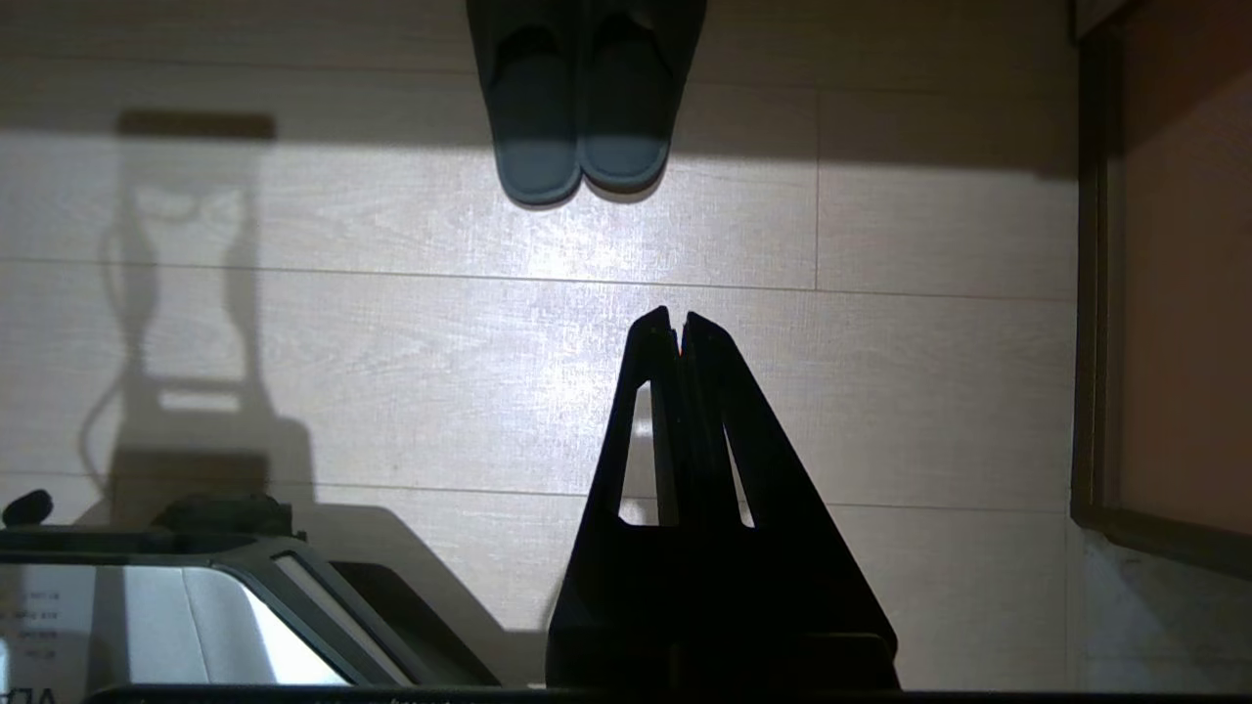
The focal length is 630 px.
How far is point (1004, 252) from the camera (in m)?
0.598
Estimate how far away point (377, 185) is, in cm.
59.6
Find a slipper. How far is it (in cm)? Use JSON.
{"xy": [523, 30], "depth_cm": 55.0}
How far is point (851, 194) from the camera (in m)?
0.600
